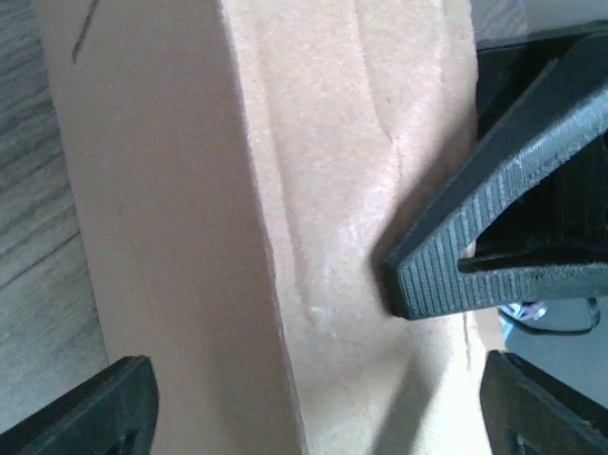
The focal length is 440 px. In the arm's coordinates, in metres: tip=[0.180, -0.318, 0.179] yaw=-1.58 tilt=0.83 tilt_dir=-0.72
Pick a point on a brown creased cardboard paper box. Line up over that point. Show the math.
Brown creased cardboard paper box: at (265, 108)
Going straight down, the gripper lands at: (319, 379)
Error right in the picture ~ -0.021 m
Error up in the picture ~ 0.052 m
Picture right, in the arm's axes = (cos(yaw), sin(yaw)) = (cos(-1.58), sin(-1.58)) = (-0.009, -1.000)
Picture up, in the arm's axes = (-sin(yaw), cos(yaw)) = (1.000, -0.009)
Move = error right * picture right + error up * picture up = -0.021 * (-0.009, -1.000) + 0.052 * (1.000, -0.009) = (0.052, 0.021) m
New position = tip + move = (0.180, -0.318) + (0.052, 0.021) = (0.232, -0.297) m
Distance to move = sqrt(0.052**2 + 0.021**2) = 0.056 m
Lined up before the move (within 0.02 m)? 0.056 >= 0.02, so no
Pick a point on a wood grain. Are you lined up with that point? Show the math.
Wood grain: at (28, 336)
Going straight down, the gripper lands at: (319, 379)
Error right in the picture ~ -0.049 m
Error up in the picture ~ 0.000 m
Picture right, in the arm's axes = (cos(yaw), sin(yaw)) = (cos(-1.58), sin(-1.58)) = (-0.009, -1.000)
Picture up, in the arm's axes = (-sin(yaw), cos(yaw)) = (1.000, -0.009)
Move = error right * picture right + error up * picture up = -0.049 * (-0.009, -1.000) + 0.000 * (1.000, -0.009) = (0.000, 0.049) m
New position = tip + move = (0.180, -0.318) + (0.000, 0.049) = (0.180, -0.269) m
Distance to move = sqrt(0.000**2 + 0.049**2) = 0.049 m
Lined up (within 0.02 m)? 0.049 >= 0.02, so no
